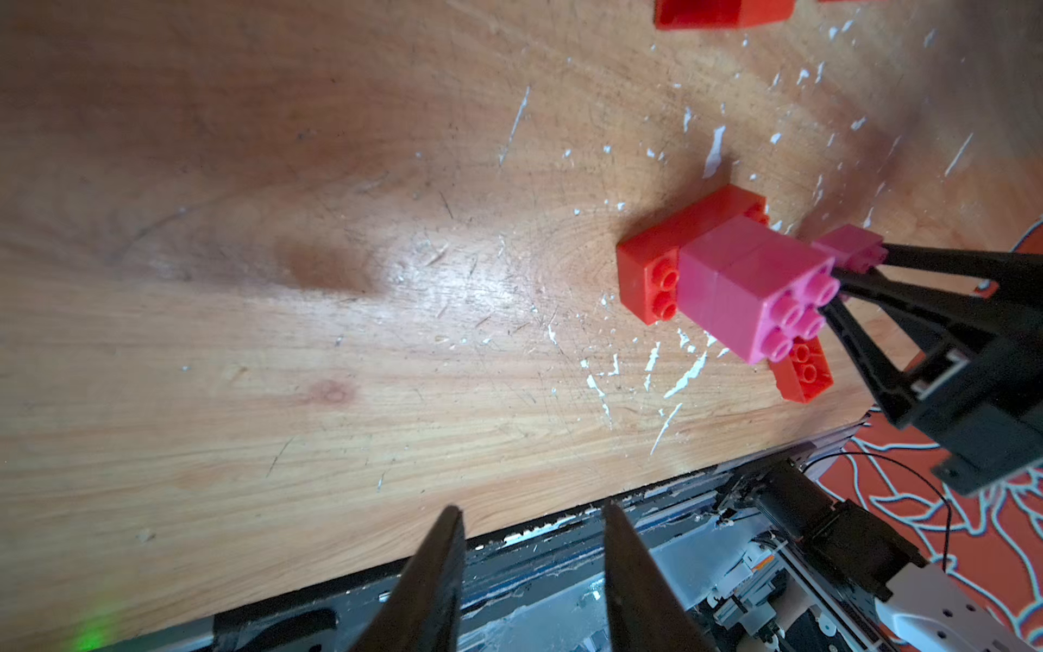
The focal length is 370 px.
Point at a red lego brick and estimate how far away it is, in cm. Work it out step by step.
Position in the image: (802, 374)
Edges: (775, 381), (826, 361)
Span in pixels = √((826 − 775)² + (381 − 361)²) = 55 px
True span ≈ 3.9 cm
Distance from the camera = focal length × true span ÷ span in pixels = 370 × 3.9 ÷ 55 = 26.2 cm
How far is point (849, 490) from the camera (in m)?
0.646
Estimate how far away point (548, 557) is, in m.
0.296
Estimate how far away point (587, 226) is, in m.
0.140
